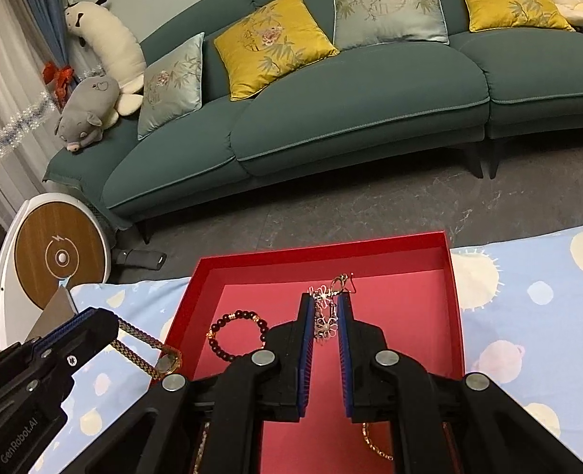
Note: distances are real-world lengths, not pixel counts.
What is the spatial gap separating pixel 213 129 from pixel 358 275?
761 mm

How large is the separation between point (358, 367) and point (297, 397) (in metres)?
0.020

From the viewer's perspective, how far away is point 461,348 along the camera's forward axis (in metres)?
0.140

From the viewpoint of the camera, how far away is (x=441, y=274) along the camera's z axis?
22.8 centimetres

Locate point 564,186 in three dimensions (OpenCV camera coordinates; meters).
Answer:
(0.817, -0.146, 0.589)

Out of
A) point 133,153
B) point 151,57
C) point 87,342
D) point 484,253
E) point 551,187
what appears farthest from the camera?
point 151,57

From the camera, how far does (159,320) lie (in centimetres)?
33.9

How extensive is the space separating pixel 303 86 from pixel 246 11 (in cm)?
69.8

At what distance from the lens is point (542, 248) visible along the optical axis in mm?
191

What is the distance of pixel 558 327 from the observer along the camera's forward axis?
0.477 feet

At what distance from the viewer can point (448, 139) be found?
66.4cm

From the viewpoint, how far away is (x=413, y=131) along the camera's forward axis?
63.5 centimetres

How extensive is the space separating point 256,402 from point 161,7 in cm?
184.0

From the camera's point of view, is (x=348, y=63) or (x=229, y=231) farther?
(x=229, y=231)

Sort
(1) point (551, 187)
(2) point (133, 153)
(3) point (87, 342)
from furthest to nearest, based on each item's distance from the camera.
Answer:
(2) point (133, 153) → (1) point (551, 187) → (3) point (87, 342)

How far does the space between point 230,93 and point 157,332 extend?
3.483 feet

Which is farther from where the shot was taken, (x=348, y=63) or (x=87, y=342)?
(x=348, y=63)

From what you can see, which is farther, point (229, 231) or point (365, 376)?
point (229, 231)

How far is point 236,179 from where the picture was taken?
34.30 inches

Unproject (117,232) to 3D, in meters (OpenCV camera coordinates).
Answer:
(-1.033, -0.013, 1.518)

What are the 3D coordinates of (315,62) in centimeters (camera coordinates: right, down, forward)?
(7.1, -60.2, 88.8)

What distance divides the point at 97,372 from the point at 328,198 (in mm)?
862

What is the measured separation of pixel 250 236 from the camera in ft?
3.433
